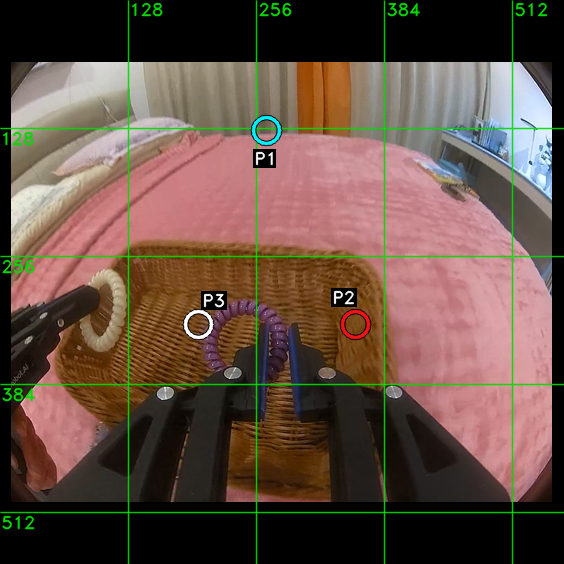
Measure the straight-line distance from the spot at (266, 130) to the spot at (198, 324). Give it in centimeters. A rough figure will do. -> 179 cm
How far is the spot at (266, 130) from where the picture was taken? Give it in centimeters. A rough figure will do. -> 146 cm
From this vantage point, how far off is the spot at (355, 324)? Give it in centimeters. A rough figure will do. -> 17 cm
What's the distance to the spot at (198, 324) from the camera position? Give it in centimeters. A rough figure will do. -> 21 cm
